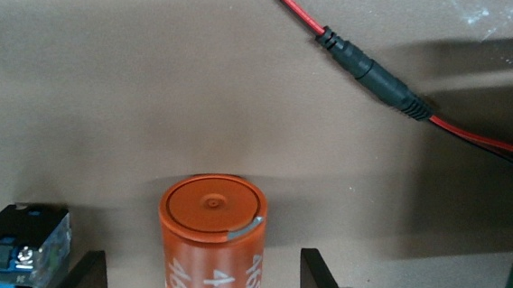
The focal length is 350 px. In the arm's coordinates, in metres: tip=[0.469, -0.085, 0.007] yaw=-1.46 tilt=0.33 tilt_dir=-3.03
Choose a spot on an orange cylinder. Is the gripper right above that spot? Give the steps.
Orange cylinder: at (212, 213)
Going straight down, the gripper lands at: (204, 258)
Gap right in the image: about 0.006 m
Gap up in the image: about 0.034 m
Image right, in the arm's axes = (cos(yaw), sin(yaw)) = (cos(-1.46), sin(-1.46)) = (0.111, -0.994)
Image up, in the arm's axes = (-sin(yaw), cos(yaw)) = (0.994, 0.111)
Move = gap right * image right + gap up * image up = 0.006 * (0.111, -0.994) + 0.034 * (0.994, 0.111) = (0.034, -0.002) m
Goal = tip + move = (0.469, -0.085) + (0.034, -0.002) = (0.503, -0.087) m
Length of the move = sqrt(0.034^2 + (-0.002)^2) = 0.034 m
Lined up (within 0.02 m)? 0.034 >= 0.02, so no
